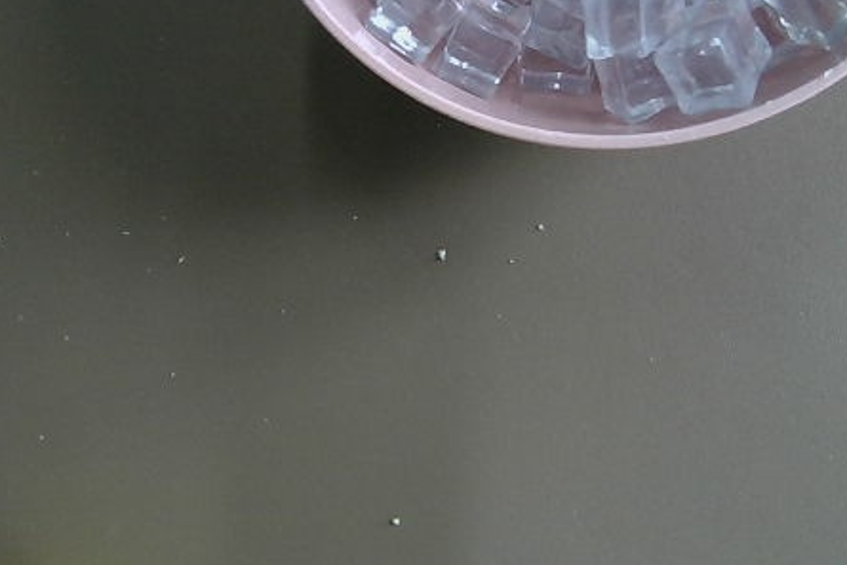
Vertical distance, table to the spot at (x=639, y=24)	7.5 centimetres
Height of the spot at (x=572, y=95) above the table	4.0 centimetres
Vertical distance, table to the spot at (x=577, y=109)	4.2 centimetres
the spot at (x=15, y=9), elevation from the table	0.0 centimetres
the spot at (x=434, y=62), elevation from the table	6.3 centimetres
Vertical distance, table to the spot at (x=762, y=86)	8.4 centimetres
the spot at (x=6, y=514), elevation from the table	0.0 centimetres
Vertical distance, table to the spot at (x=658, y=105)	6.2 centimetres
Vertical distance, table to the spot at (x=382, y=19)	7.3 centimetres
